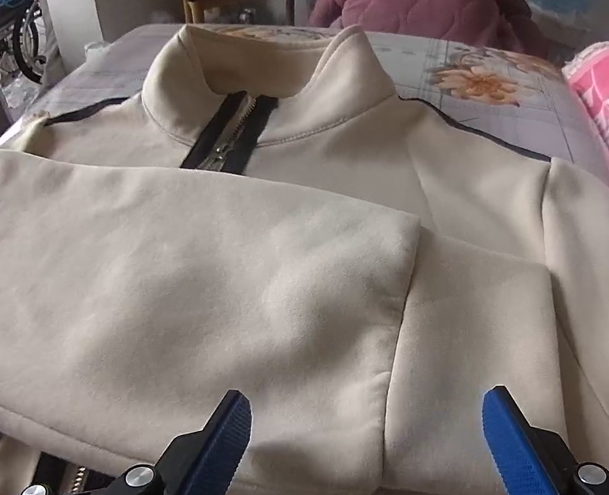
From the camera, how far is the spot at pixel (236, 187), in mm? 198mm
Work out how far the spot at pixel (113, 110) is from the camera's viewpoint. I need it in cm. 27.9cm
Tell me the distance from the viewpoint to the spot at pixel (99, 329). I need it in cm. 15.3cm
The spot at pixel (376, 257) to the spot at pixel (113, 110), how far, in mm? 251mm
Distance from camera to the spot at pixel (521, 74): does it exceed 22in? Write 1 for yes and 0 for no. 0
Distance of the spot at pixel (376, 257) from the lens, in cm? 15.7cm
